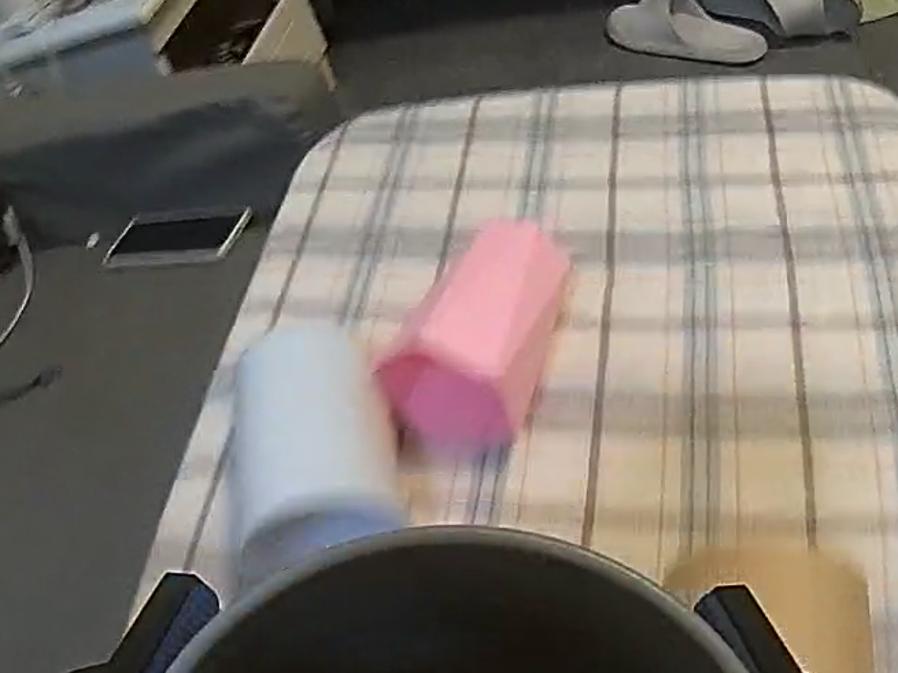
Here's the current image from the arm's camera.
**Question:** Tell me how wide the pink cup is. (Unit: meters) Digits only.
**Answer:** 0.060

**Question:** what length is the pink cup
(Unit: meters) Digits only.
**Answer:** 0.110

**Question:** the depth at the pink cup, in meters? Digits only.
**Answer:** 0.341

